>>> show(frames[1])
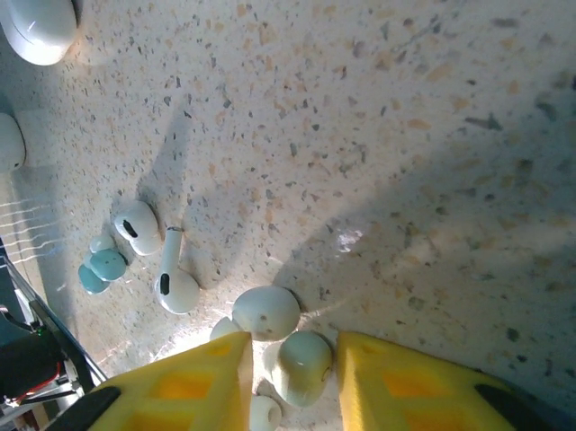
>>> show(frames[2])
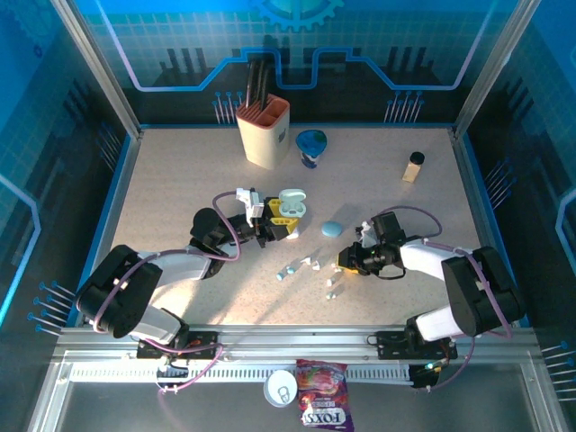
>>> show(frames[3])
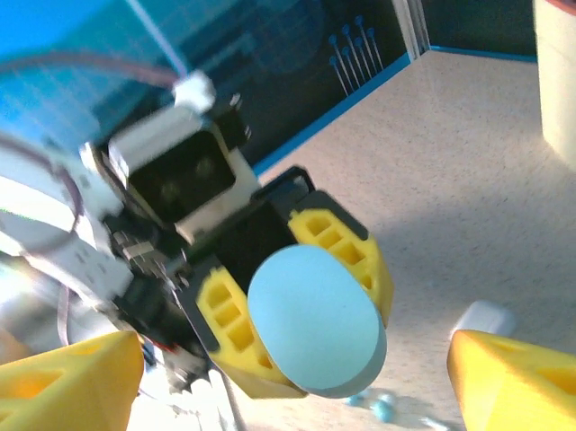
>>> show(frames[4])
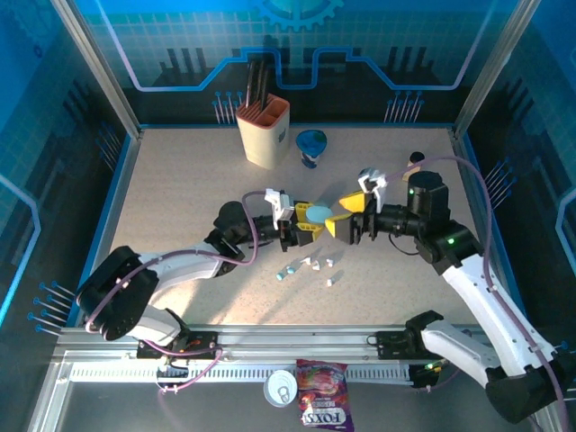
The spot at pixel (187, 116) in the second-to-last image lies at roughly 5.7 inches from the camera.
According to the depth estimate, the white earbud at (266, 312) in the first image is 3.8 inches from the camera.
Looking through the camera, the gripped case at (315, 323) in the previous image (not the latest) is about 4.8 inches away.
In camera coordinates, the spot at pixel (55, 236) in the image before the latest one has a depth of 16.2 inches.
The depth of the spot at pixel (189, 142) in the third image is 5.6 inches.
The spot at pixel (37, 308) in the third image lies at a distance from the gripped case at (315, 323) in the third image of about 32.0 inches.
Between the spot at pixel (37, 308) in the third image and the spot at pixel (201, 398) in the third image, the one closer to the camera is the spot at pixel (201, 398) in the third image.
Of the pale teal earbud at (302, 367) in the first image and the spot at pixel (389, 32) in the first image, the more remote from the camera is the pale teal earbud at (302, 367) in the first image.
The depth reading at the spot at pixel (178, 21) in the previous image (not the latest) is 25.2 inches.
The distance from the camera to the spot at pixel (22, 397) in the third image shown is 2.8 inches.
